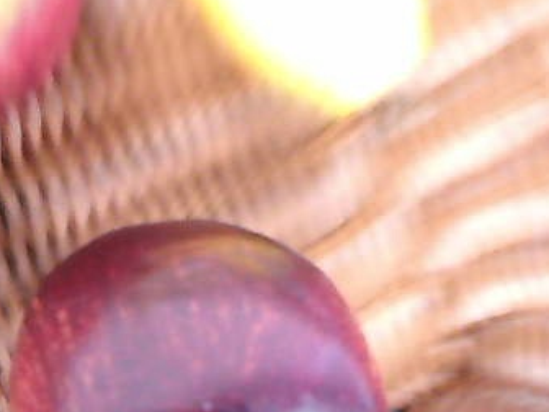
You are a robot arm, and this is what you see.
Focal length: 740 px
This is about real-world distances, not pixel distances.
- dist pixel (33, 62) to pixel (376, 131)? Reply in plain English.
- Estimated: 90 mm.
- the depth at pixel (299, 404)? Reply in plain English.
- Around 102 mm.
- What's the camera-distance offset of pixel (71, 90) beyond pixel (165, 334)? Reply in plain English.
- Pixel (71, 90) is 84 mm farther back.
- distance from camera to pixel (384, 283)? Reply in plain English.
- It's roughly 202 mm from the lens.
- Could you tell me how far apart pixel (484, 378) and pixel (299, 404) really are? Reply in plain English.
- roughly 104 mm
- What's the range from the camera to pixel (484, 378)? Reply in plain English.
- Depth: 192 mm.
